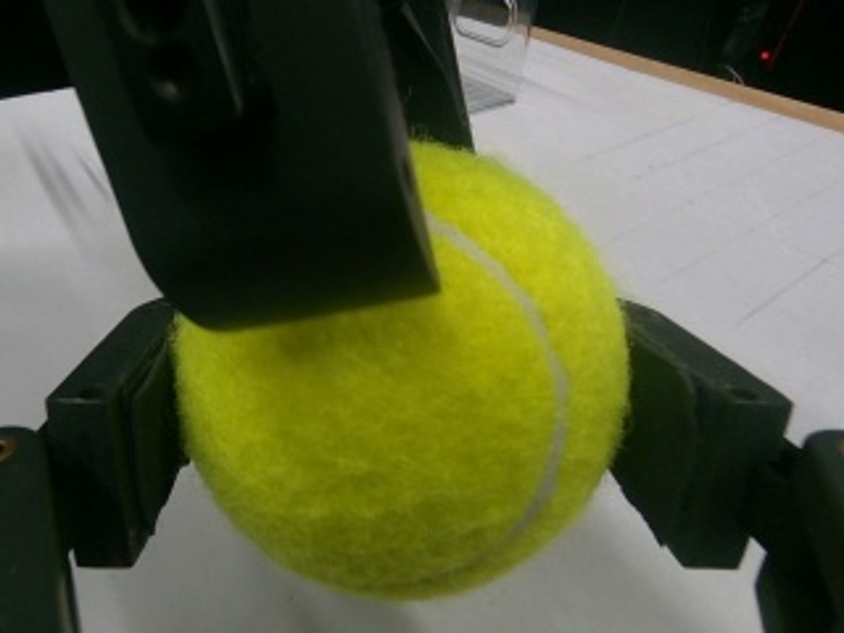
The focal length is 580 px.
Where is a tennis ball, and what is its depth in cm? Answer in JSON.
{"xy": [402, 428], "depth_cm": 4.8}
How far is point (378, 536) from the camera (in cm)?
5.0
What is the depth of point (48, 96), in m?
0.377
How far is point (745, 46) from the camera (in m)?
1.509
